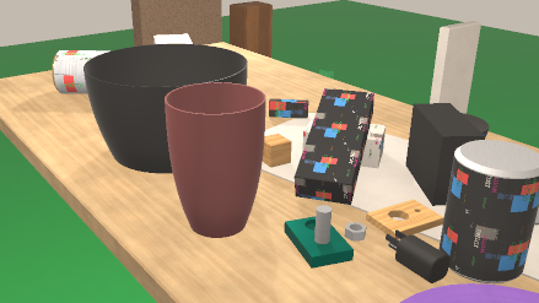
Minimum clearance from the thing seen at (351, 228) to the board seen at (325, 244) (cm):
1.1 cm
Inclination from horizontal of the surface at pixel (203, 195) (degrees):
80 degrees
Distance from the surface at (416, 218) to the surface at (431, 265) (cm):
10.0 cm
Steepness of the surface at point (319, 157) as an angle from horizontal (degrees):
20 degrees
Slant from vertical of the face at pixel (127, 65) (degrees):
5 degrees
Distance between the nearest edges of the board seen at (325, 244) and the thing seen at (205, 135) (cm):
3.6 cm
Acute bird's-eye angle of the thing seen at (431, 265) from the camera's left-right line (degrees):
55 degrees
